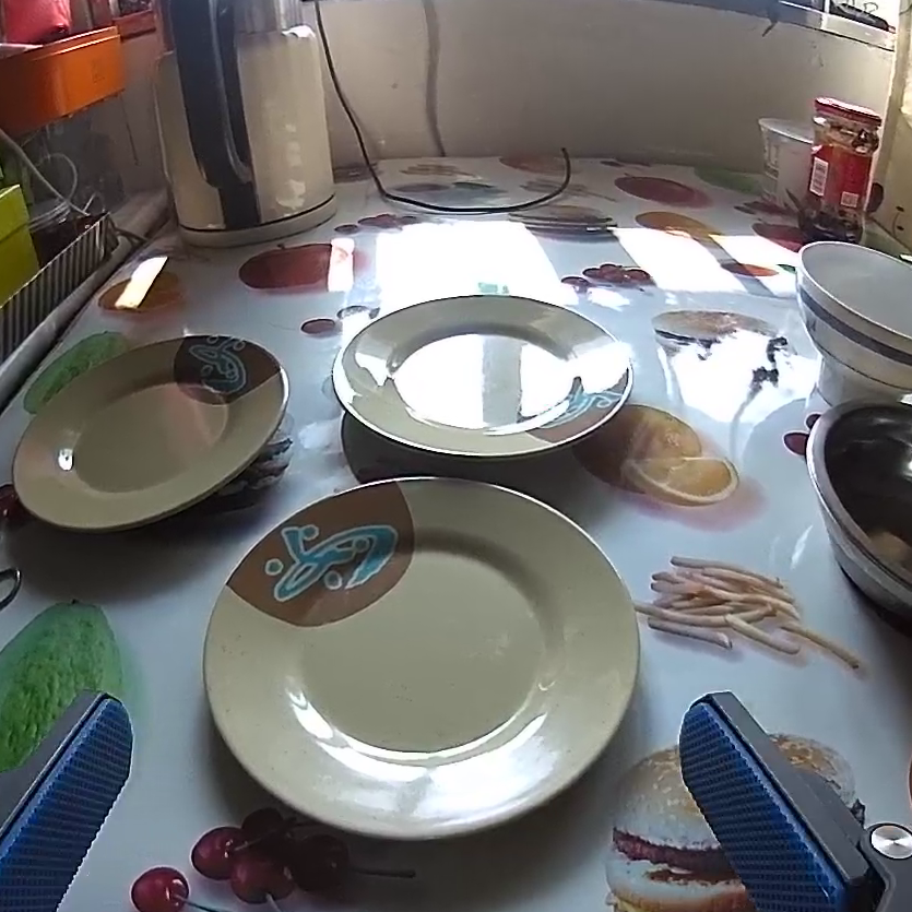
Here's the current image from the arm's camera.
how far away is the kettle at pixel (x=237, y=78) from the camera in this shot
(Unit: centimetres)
It's about 42.3 cm away.
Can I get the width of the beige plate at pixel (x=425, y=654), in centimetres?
The beige plate at pixel (x=425, y=654): about 14.7 cm.
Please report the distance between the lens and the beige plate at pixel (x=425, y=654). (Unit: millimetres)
Estimated at 230 mm.
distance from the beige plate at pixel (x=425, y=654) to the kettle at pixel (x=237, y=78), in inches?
I'd say 17.4 in.
